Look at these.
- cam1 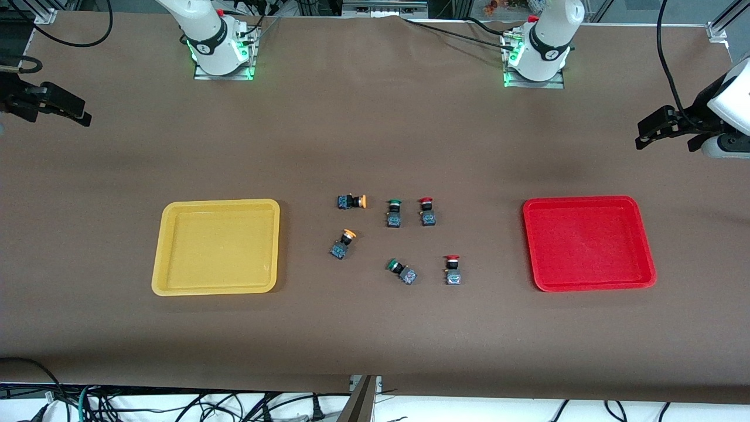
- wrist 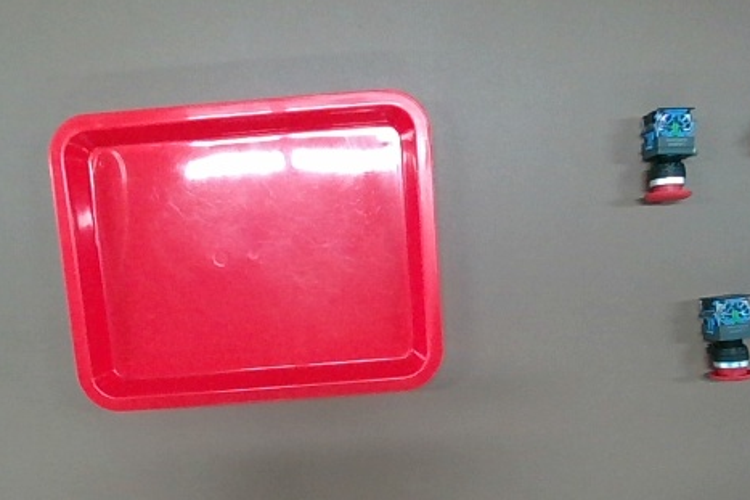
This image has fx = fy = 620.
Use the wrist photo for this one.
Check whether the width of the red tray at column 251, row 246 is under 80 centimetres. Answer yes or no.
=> Yes
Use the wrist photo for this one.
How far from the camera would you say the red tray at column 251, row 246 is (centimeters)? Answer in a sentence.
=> That's 57.5 centimetres.
